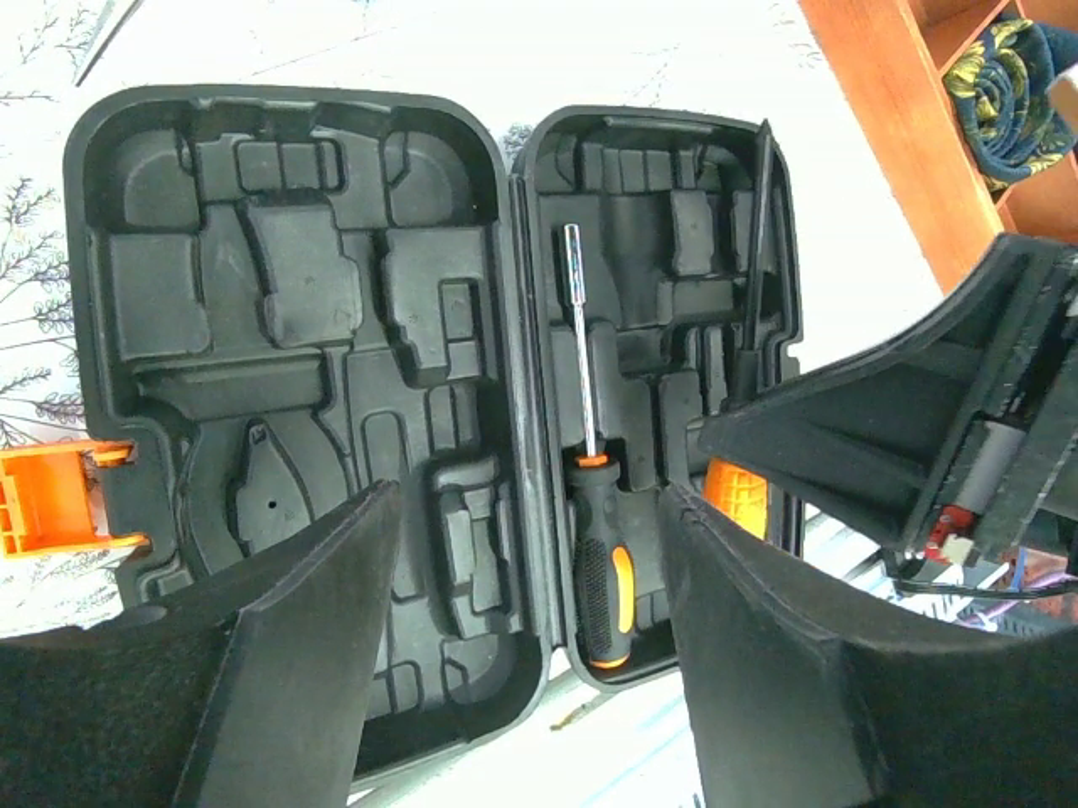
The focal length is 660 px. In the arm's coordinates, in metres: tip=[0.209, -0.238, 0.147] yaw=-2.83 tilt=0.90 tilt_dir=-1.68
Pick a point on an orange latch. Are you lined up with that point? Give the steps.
Orange latch: pixel (51, 514)
Where the gripper would land if it went straight down: (385, 436)
Offset right in the image: about -0.111 m
Offset up in the image: about -0.020 m
Image right, in the arm's axes = (cos(yaw), sin(yaw)) = (cos(-2.83), sin(-2.83)) = (-0.952, -0.307)
Image up, in the arm's axes = (-sin(yaw), cos(yaw)) = (0.307, -0.952)
Move = offset right * image right + offset up * image up = -0.111 * (-0.952, -0.307) + (-0.020) * (0.307, -0.952) = (0.100, 0.053) m
Goal = tip + move = (0.209, -0.238) + (0.100, 0.053) = (0.309, -0.185) m
Distance to move = sqrt(0.100^2 + 0.053^2) = 0.113 m
Lined up (within 0.02 m)? 0.113 >= 0.02, so no
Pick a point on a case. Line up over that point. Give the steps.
Case: pixel (320, 276)
Where the gripper would land if it went straight down: (385, 436)
Offset right in the image: about -0.027 m
Offset up in the image: about 0.060 m
Image right, in the arm's axes = (cos(yaw), sin(yaw)) = (cos(-2.83), sin(-2.83)) = (-0.952, -0.307)
Image up, in the arm's axes = (-sin(yaw), cos(yaw)) = (0.307, -0.952)
Move = offset right * image right + offset up * image up = -0.027 * (-0.952, -0.307) + 0.060 * (0.307, -0.952) = (0.044, -0.049) m
Goal = tip + move = (0.209, -0.238) + (0.044, -0.049) = (0.253, -0.287) m
Distance to move = sqrt(0.044^2 + (-0.049)^2) = 0.066 m
Lined up already (within 0.02 m)? 0.066 >= 0.02, so no
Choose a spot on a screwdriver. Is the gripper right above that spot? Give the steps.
Screwdriver: pixel (603, 579)
Where the gripper would land if it went straight down: (385, 436)
Offset right in the image: about 0.089 m
Offset up in the image: about -0.064 m
Image right, in the arm's axes = (cos(yaw), sin(yaw)) = (cos(-2.83), sin(-2.83)) = (-0.952, -0.307)
Image up, in the arm's axes = (-sin(yaw), cos(yaw)) = (0.307, -0.952)
Move = offset right * image right + offset up * image up = 0.089 * (-0.952, -0.307) + (-0.064) * (0.307, -0.952) = (-0.104, 0.034) m
Goal = tip + move = (0.209, -0.238) + (-0.104, 0.034) = (0.105, -0.204) m
Distance to move = sqrt((-0.104)^2 + 0.034^2) = 0.109 m
Lined up (within 0.02 m)? 0.109 >= 0.02, so no
